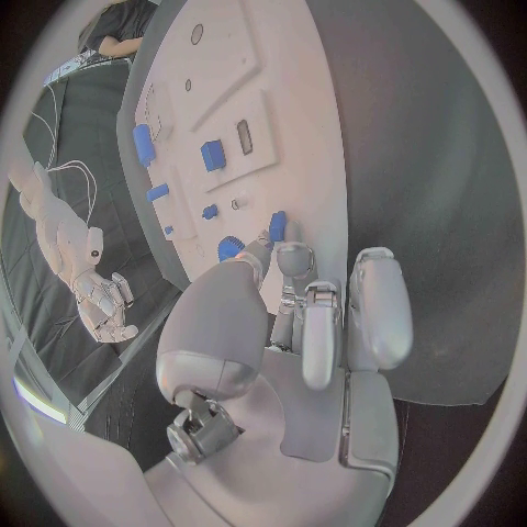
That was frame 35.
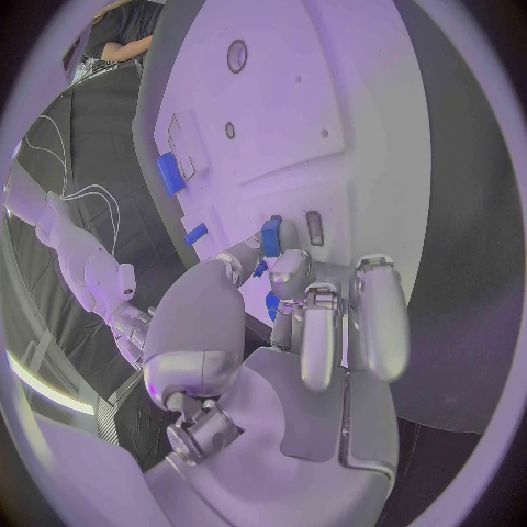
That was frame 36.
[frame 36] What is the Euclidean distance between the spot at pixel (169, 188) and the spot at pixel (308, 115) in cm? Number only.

23.3

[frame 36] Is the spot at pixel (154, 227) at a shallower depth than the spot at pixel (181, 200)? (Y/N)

N

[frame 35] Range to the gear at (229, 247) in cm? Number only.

18.5

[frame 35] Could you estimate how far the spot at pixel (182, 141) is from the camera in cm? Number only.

16.2

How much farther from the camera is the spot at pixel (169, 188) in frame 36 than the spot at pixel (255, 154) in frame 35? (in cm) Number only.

9.1

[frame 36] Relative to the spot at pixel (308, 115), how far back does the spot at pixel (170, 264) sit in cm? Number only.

96.0

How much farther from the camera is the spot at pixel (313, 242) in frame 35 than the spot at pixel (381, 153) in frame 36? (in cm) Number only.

7.5

